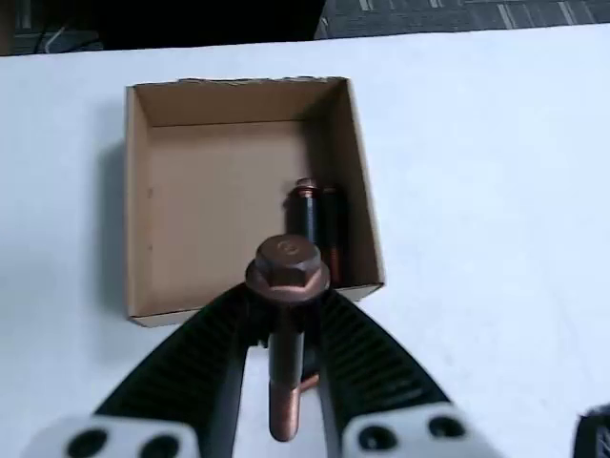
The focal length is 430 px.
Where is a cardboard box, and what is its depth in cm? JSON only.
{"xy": [219, 150], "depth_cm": 34.4}
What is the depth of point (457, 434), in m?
0.075
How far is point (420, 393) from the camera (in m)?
0.085
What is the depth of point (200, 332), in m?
0.106
